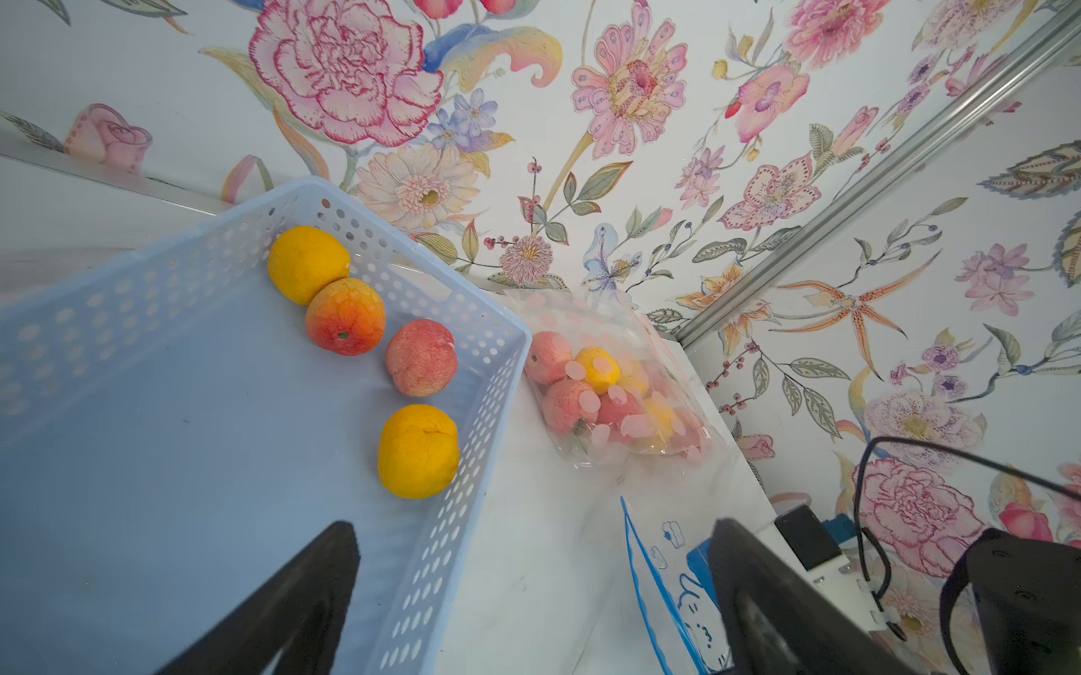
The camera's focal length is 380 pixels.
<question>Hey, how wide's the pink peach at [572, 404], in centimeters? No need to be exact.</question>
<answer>6 centimeters</answer>
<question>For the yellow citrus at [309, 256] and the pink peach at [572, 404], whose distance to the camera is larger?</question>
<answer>the pink peach</answer>
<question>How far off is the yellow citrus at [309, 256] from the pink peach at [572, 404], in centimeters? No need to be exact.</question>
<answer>28 centimeters</answer>
